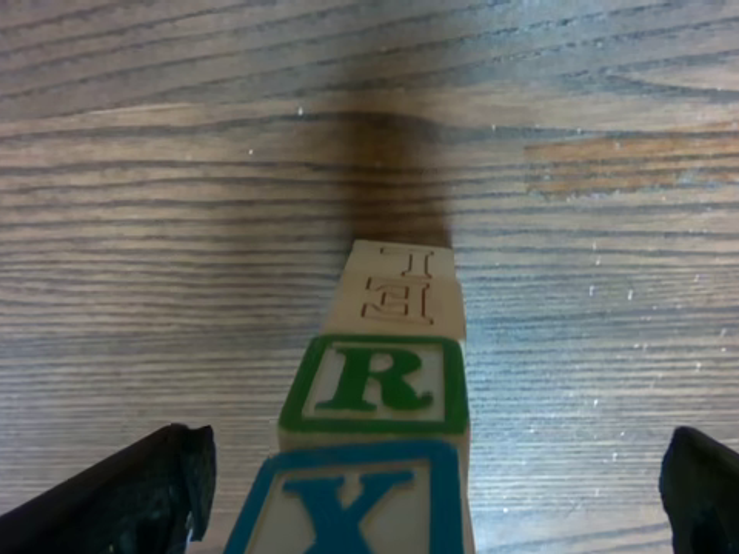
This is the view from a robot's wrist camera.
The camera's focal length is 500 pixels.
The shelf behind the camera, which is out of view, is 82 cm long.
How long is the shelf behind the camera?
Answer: The shelf is 82 cm long.
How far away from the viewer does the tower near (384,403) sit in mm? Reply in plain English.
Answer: The depth of the tower near (384,403) is 82 mm.
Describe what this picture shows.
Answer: Lettered blocks are stacked on a wood-grain surface, seen from above between two black gripper fingers.
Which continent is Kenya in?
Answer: Kenya is in Africa.
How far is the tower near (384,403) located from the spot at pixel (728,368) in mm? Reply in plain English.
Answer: The tower near (384,403) and the spot at pixel (728,368) sit about 145 mm from each other.
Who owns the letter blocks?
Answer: The photo doesn't show who owns them, so I can't tell.
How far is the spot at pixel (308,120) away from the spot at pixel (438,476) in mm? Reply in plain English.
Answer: The straight-line distance between the spot at pixel (308,120) and the spot at pixel (438,476) is 108 mm.
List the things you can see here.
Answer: Lettered blocks, a wood-grain surface, black gripper fingers
